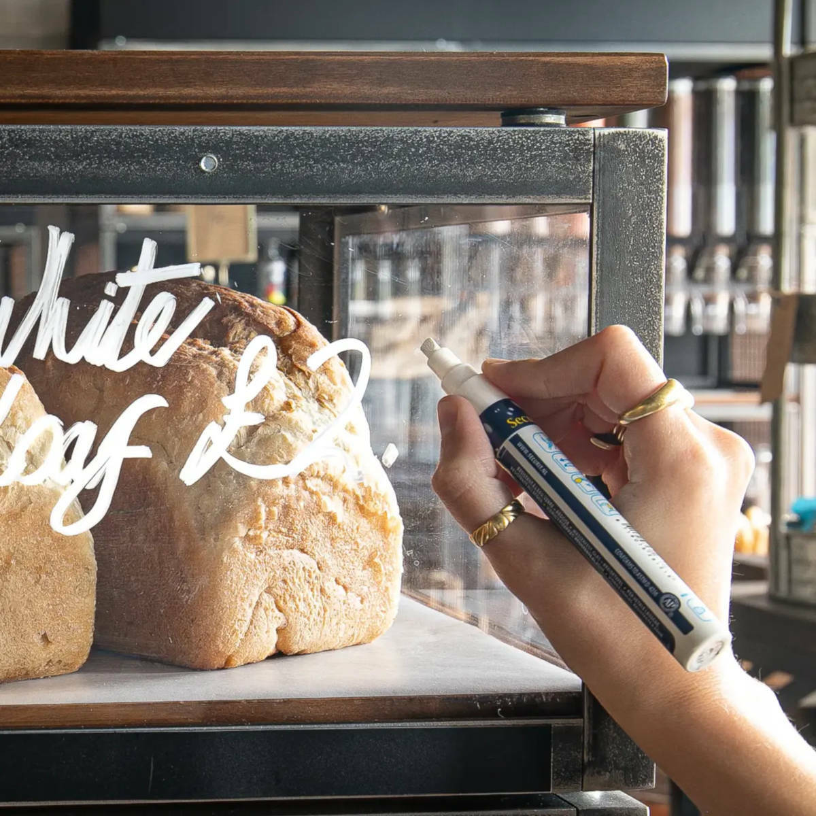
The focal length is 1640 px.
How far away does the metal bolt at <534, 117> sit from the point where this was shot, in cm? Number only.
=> 71
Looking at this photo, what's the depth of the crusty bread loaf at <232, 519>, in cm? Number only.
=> 71
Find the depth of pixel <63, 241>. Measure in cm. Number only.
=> 68
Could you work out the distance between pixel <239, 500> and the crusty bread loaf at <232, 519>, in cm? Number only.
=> 1
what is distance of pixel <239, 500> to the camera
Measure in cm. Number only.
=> 70
